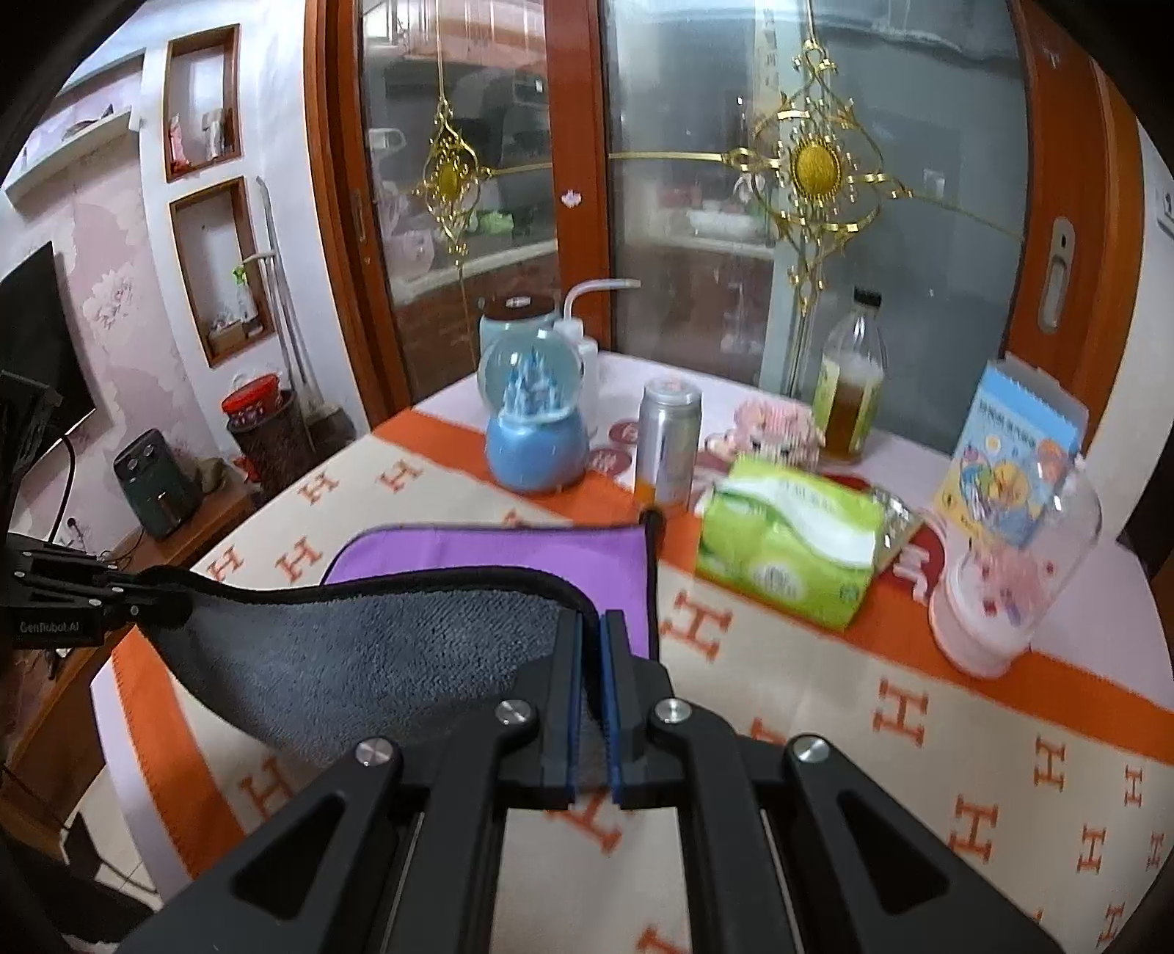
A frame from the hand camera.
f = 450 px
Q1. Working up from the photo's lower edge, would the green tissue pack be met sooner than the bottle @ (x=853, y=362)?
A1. yes

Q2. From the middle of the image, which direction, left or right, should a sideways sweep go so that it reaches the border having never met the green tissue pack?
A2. left

